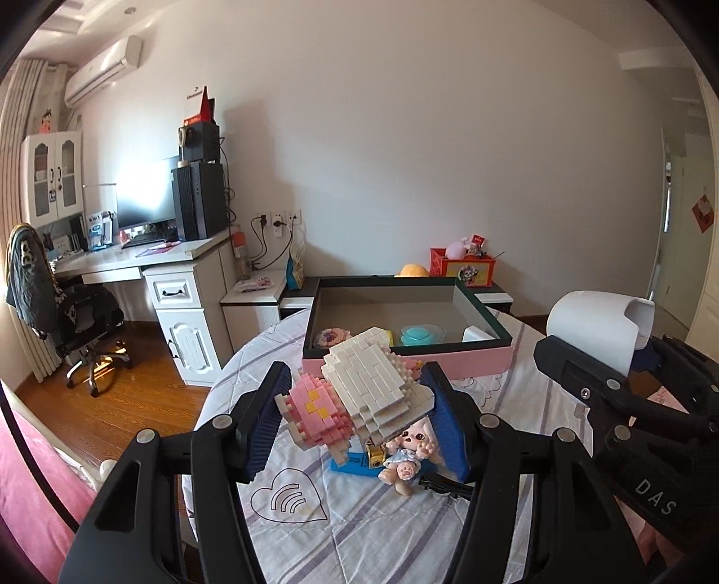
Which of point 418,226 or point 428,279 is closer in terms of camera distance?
point 428,279

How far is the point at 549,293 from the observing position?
1670 mm

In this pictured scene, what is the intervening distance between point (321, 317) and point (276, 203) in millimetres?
1130

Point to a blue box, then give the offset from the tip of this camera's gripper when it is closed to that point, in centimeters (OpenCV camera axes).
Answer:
(355, 463), offset (0.2, 12.2, 9.4)

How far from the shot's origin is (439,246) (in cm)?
152.5

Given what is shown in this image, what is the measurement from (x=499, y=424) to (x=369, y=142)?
58.64 inches

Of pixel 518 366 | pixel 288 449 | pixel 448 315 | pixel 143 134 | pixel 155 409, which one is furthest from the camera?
pixel 143 134

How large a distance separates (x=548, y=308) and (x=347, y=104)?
6.389 feet

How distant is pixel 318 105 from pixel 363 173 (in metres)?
0.46

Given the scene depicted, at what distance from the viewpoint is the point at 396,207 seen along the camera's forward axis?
143.4cm

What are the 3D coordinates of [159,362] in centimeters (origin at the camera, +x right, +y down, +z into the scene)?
(-122.4, 42.4, 139.5)

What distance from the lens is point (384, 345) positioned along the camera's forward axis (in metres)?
0.10

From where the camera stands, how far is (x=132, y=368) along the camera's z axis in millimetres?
1310

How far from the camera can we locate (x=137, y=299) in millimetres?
1659

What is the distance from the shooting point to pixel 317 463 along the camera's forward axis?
9.10 inches

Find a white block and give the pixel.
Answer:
(479, 335)

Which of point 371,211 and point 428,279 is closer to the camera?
point 428,279

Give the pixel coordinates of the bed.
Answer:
(360, 539)

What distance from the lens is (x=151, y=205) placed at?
1207 millimetres

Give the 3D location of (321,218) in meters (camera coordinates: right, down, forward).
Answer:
(-0.172, -0.419, 1.448)
